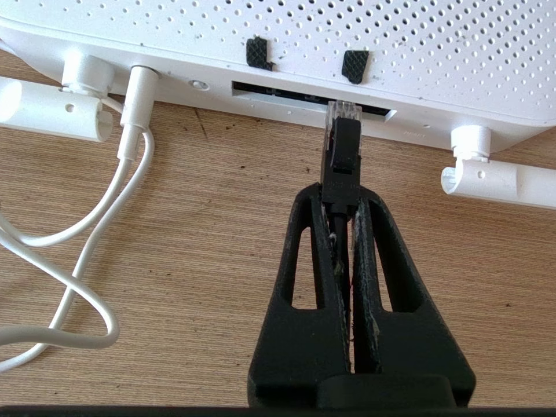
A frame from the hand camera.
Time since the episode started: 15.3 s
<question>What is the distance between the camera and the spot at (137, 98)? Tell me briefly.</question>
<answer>4.9 in from the camera.</answer>
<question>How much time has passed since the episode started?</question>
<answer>15.3 s</answer>
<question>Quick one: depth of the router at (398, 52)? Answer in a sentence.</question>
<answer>It's 4.9 in away.</answer>
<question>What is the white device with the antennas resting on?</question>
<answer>A brown wood-grain surface</answer>
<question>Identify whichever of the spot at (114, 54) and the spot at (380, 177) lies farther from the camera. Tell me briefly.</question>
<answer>Probably the spot at (380, 177).</answer>
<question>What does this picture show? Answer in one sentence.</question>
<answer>A black gripper holds a network cable plug with a clear tip in front of a white router on a wooden surface.</answer>
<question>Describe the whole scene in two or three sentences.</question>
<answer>A white device with a perforated top and antennas lies on a brown wood-grain surface, with white cable looping on the left. My black gripper reaches in from the bottom, holding a black connector with a clear plastic tip near a slot in the device's edge. Two small black textured pads are stuck on the device above the slot.</answer>
